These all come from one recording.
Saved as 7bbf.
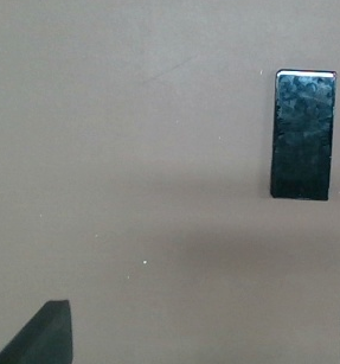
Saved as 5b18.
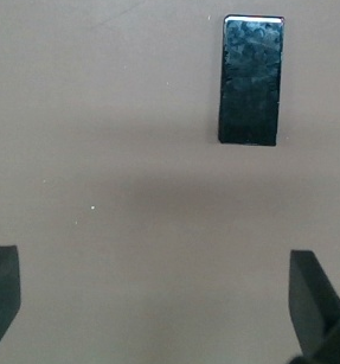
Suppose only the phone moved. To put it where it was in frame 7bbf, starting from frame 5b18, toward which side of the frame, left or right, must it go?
Right.

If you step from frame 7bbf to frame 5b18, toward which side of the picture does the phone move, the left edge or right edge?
Left edge.

